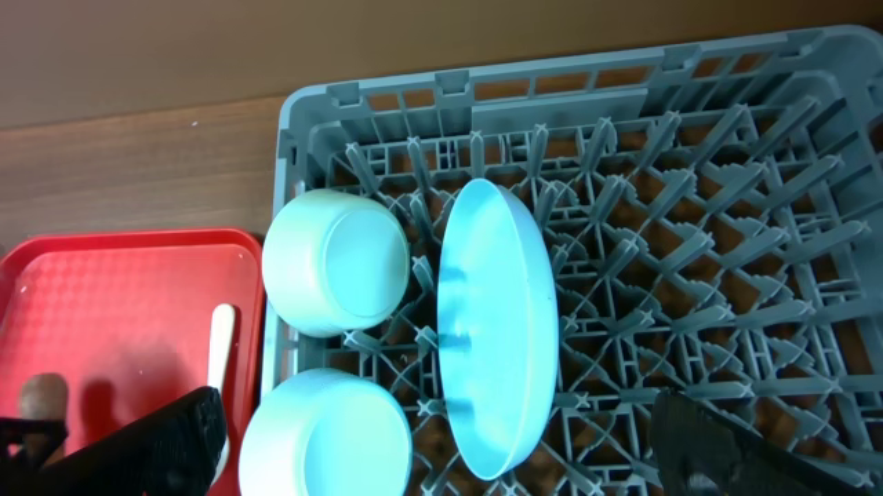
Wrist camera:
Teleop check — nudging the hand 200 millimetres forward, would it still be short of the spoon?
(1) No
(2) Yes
2
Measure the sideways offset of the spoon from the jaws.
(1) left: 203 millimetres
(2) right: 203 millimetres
1
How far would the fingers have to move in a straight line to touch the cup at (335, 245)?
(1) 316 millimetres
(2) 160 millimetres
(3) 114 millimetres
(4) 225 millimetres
4
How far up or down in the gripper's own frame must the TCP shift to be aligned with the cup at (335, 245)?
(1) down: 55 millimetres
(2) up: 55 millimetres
1
